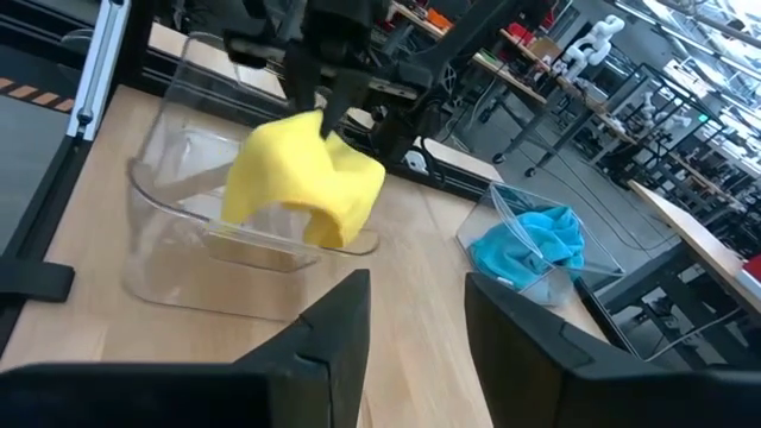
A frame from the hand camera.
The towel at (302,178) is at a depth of 0.244 m.
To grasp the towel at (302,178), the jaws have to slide left.
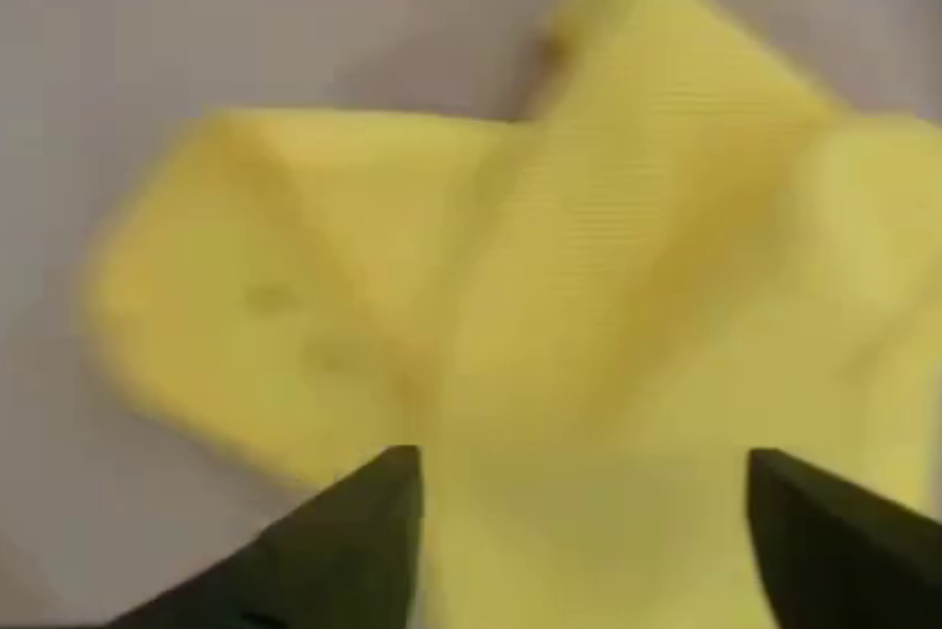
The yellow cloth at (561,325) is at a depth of 0.170 m.
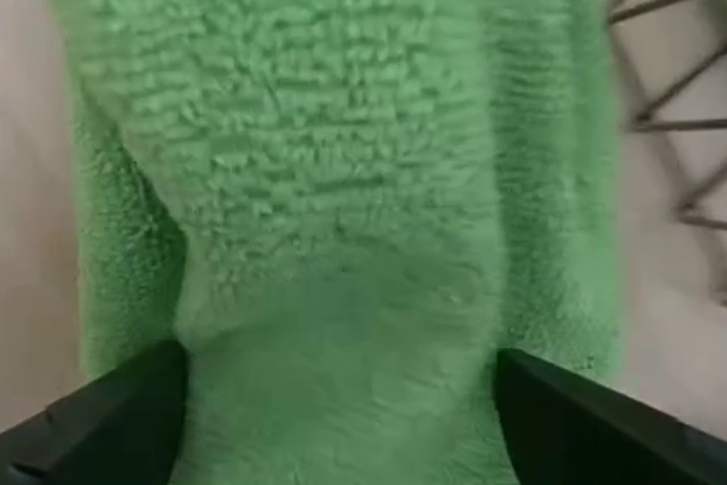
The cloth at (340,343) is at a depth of 0.100 m.
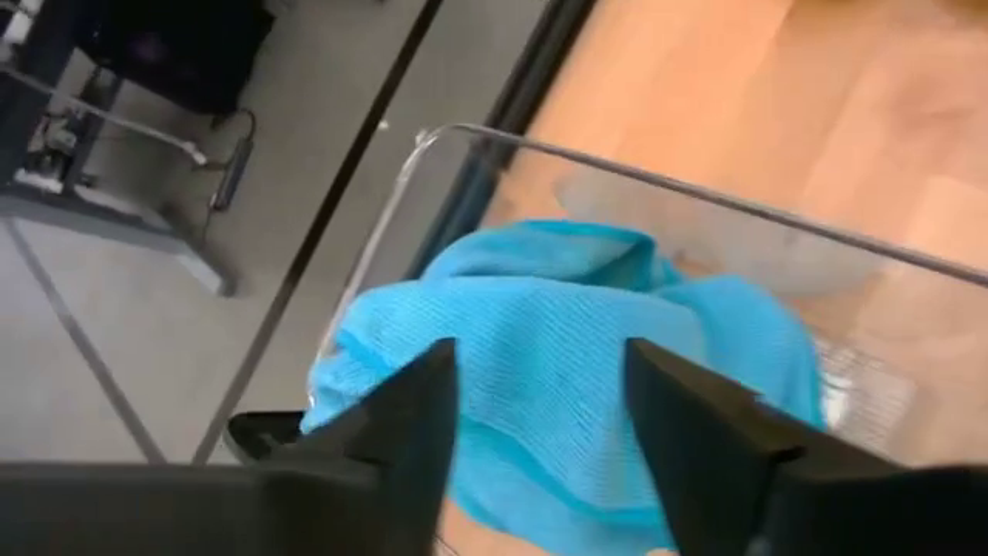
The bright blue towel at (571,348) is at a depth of 0.130 m.
